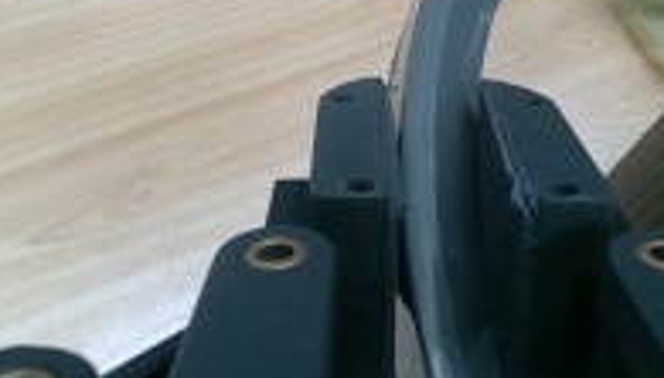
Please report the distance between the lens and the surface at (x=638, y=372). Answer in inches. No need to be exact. 3
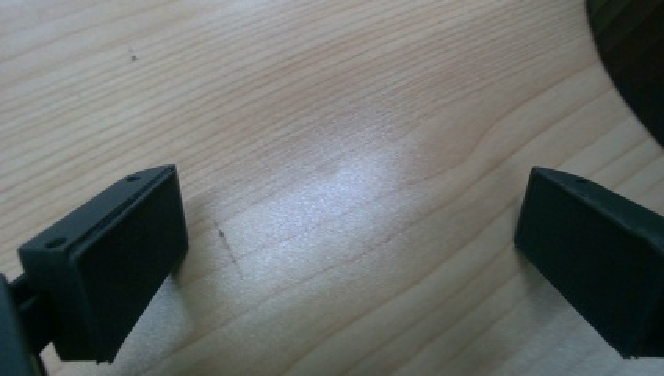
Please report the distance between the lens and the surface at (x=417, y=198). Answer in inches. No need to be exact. 4
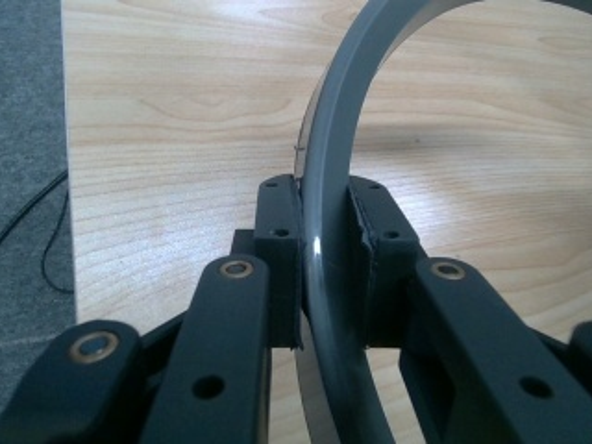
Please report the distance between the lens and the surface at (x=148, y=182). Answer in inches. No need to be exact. 7
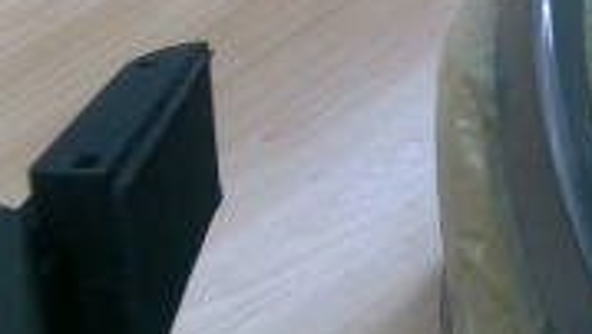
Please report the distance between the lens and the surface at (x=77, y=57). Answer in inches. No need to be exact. 18
